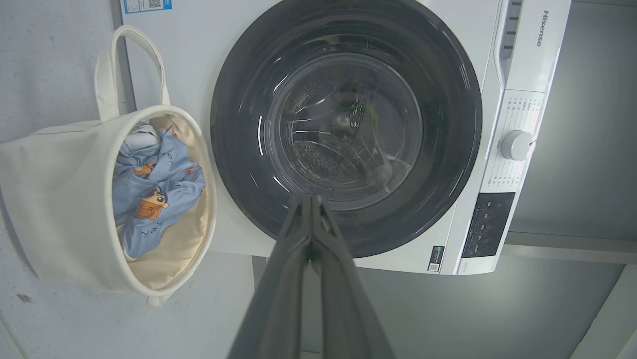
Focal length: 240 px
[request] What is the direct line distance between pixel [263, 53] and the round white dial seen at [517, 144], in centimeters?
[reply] 49.4 cm.
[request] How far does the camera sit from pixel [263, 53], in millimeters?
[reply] 434 mm.
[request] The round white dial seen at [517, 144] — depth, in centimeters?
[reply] 43.7 cm.
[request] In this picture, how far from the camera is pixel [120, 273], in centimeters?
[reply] 31.2 cm.
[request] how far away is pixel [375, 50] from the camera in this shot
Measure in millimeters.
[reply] 437 mm.
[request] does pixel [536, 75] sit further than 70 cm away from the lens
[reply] No.
